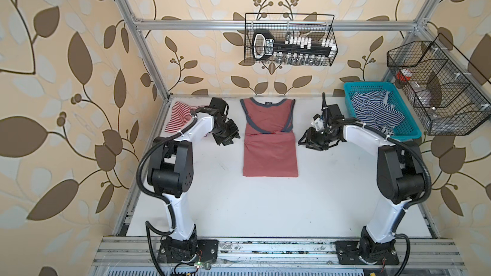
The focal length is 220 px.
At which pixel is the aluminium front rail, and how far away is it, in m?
(134, 252), 0.770 m
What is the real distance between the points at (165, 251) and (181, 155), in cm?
45.1
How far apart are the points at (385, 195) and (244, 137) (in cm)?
64.6
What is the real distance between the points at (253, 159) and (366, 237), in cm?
48.7
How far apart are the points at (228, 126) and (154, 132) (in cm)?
50.1
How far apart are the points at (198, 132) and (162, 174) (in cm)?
14.4
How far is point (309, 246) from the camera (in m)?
0.775
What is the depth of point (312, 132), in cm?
87.3
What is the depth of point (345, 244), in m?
0.768
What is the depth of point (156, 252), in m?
0.762
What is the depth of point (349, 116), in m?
1.128
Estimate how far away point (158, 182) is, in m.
0.528
